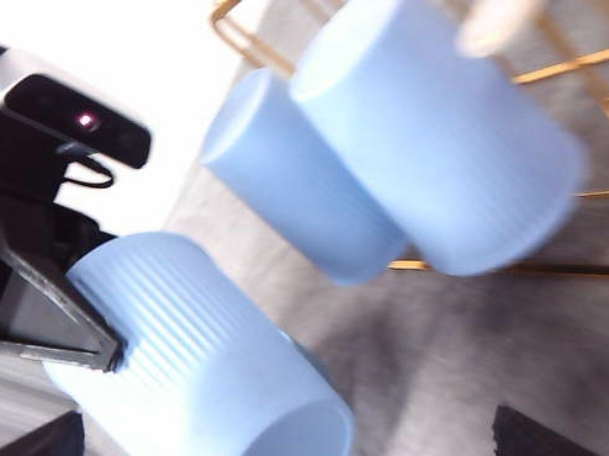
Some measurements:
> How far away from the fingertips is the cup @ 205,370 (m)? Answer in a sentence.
Measured at the fingertips, my distance to the cup @ 205,370 is 0.097 m.
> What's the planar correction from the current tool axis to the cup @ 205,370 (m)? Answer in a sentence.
Aligning the claw with the cup @ 205,370 in the gripper's own frame takes 0.033 m to the left and 0.033 m down.
